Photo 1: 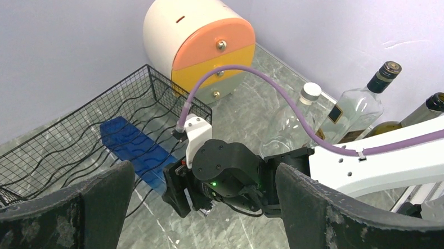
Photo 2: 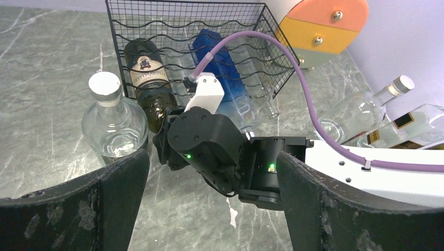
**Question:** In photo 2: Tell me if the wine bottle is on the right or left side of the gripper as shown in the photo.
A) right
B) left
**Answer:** B)

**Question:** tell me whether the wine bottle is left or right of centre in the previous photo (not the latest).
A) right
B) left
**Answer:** A)

